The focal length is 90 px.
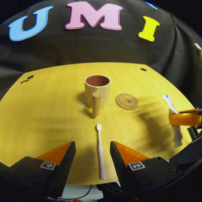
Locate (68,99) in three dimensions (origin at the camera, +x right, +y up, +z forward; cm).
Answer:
(-12.3, 0.6, 32.6)

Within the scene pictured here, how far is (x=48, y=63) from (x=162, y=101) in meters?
0.746

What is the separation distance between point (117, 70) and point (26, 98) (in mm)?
537

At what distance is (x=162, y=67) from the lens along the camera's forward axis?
2.324ft

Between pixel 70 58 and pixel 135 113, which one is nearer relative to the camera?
pixel 135 113

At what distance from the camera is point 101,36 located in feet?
1.422

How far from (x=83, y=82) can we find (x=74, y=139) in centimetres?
29.9

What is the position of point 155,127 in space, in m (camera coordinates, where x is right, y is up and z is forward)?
(0.187, -0.097, 0.252)

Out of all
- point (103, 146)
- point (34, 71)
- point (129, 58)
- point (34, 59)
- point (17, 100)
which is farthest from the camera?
point (129, 58)

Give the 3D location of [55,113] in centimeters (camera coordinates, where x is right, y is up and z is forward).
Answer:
(-15.4, -4.8, 27.2)

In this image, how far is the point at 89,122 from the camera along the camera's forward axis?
261mm

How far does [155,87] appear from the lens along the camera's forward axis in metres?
0.424

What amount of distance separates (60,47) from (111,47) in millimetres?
345

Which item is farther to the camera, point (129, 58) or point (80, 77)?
point (129, 58)

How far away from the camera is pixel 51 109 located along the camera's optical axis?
283 mm

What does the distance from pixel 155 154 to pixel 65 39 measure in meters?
0.745

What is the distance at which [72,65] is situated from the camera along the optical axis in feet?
1.896

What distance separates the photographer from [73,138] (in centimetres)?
21.7

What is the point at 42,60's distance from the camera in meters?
0.478

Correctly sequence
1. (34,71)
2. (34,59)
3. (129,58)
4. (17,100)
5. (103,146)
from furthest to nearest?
1. (129,58)
2. (34,71)
3. (34,59)
4. (17,100)
5. (103,146)

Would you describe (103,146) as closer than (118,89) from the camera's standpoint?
Yes

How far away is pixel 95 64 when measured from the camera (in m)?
0.596

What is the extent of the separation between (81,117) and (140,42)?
702 millimetres
